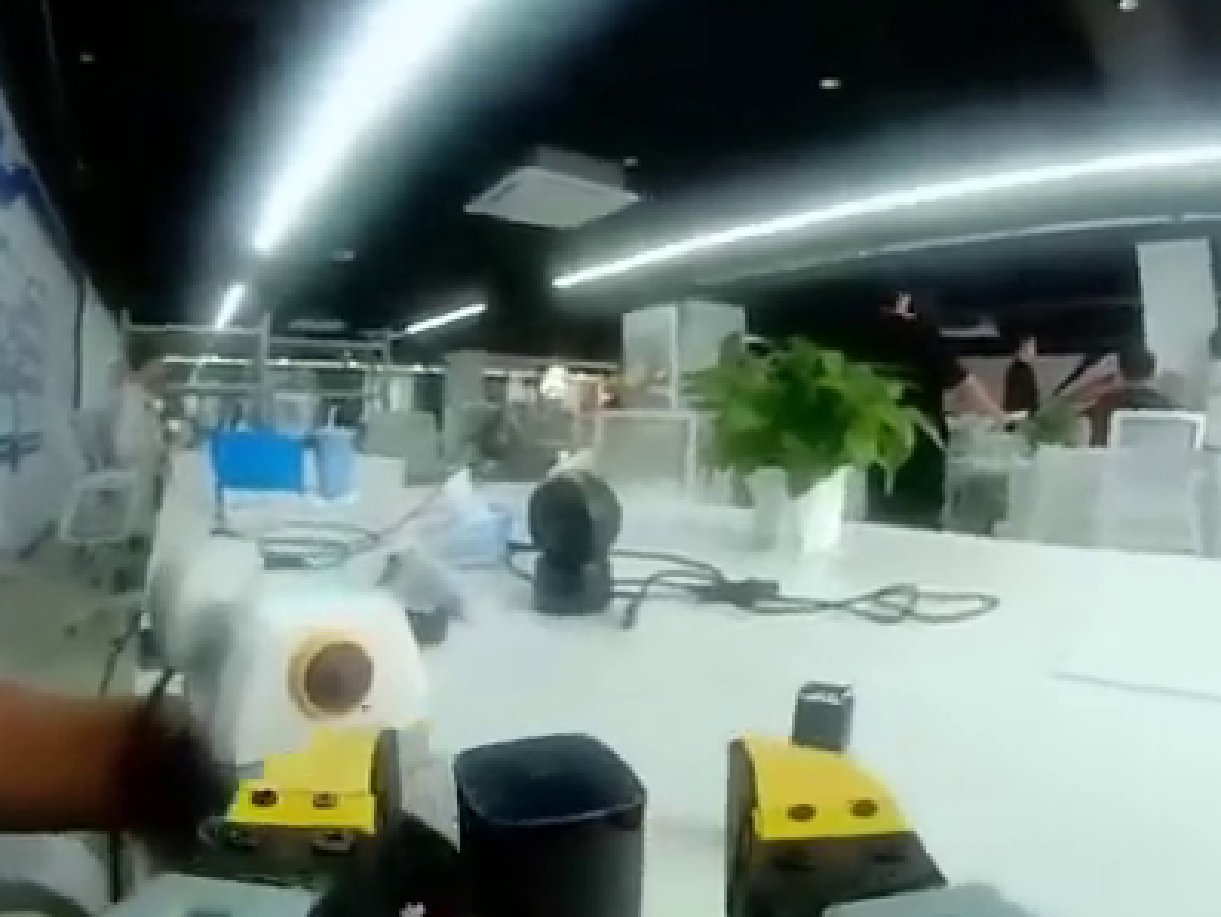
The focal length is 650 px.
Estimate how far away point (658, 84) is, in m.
2.964
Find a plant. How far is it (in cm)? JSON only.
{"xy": [799, 409], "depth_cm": 87.7}
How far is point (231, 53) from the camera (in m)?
2.412
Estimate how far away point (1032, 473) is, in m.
1.259
